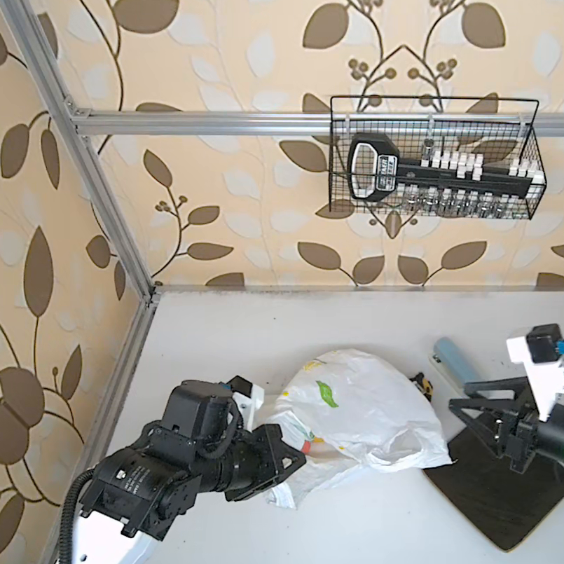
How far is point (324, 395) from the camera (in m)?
0.847
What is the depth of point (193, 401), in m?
0.521
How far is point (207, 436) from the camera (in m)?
0.543
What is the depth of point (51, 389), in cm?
92.2
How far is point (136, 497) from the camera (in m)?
0.466
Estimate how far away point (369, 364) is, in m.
0.913
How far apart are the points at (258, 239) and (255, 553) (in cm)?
75.4
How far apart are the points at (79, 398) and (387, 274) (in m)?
0.703
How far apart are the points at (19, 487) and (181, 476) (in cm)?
51.5
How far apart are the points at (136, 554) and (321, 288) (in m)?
0.864
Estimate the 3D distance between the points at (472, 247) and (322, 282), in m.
0.361
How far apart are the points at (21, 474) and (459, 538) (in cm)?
72.9
